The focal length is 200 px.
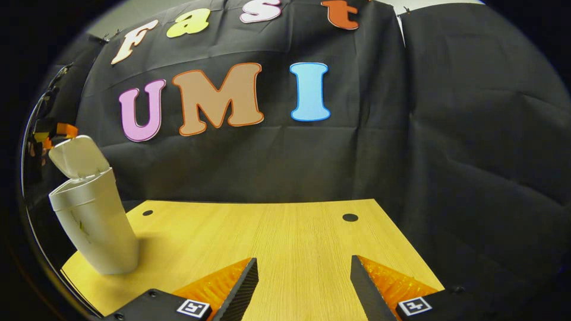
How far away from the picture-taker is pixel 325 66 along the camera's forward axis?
2.376 feet

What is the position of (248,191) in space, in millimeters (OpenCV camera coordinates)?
(-161, 148, 833)

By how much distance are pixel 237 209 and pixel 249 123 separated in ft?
1.286

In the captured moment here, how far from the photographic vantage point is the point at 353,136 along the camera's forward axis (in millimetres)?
786

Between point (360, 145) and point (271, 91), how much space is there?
0.443 meters

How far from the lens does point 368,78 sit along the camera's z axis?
73.6 centimetres

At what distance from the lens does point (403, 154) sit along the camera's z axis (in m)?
0.810

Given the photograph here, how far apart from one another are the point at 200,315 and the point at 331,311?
13.01 inches

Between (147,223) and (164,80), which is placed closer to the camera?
(147,223)

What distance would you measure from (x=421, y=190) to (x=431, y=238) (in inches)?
10.64

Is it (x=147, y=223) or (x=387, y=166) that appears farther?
(x=387, y=166)

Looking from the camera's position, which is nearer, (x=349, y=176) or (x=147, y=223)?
(x=147, y=223)

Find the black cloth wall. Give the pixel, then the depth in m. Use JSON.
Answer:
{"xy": [458, 137], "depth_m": 0.524}

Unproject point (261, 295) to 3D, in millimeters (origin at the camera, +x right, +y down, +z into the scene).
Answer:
(-55, 301, 300)

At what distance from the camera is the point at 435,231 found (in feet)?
2.085

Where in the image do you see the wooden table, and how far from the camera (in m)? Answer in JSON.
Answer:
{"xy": [280, 238], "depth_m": 0.527}

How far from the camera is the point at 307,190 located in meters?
0.832

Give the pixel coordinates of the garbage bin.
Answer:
(96, 221)

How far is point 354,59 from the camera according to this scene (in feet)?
2.362

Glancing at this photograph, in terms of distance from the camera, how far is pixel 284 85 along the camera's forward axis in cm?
73.9
